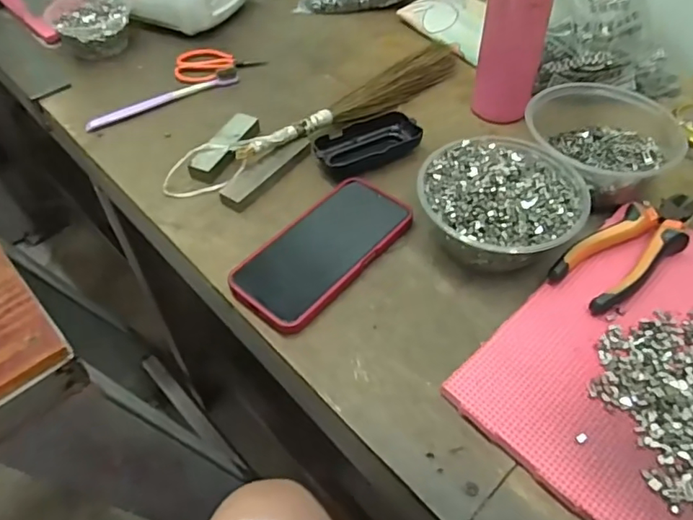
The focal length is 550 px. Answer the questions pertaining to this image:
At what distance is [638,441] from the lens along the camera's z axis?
14.14 inches

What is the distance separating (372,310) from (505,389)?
11.7cm

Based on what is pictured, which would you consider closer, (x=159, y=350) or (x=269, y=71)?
(x=269, y=71)

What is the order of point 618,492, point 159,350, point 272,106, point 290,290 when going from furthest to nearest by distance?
point 159,350 > point 272,106 > point 290,290 > point 618,492

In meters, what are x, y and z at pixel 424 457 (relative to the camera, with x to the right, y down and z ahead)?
(0.051, 0.130, 0.371)

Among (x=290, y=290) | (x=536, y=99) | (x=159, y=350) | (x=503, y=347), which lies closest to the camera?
(x=503, y=347)

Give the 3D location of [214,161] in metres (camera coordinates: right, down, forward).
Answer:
(-0.132, -0.099, 0.537)

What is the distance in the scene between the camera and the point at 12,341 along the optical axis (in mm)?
472

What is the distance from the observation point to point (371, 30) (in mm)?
724

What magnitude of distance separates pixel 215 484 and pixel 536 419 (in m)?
0.487

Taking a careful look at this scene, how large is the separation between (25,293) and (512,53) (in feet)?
1.705

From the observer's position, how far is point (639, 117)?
1.737 feet

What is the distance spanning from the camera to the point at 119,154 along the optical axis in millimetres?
573

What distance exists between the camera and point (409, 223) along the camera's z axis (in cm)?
49.7

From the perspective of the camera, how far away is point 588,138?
0.547 metres

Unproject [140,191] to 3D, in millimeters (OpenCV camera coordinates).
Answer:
(-204, -68, 536)

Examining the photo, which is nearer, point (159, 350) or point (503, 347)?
point (503, 347)

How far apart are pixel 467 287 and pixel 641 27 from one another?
387 millimetres

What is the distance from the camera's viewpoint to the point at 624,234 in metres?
0.452

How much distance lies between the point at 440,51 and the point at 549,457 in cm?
48.8

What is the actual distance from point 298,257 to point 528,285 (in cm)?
19.6

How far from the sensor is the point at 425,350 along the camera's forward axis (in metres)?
0.427

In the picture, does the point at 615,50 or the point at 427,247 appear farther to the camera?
the point at 615,50
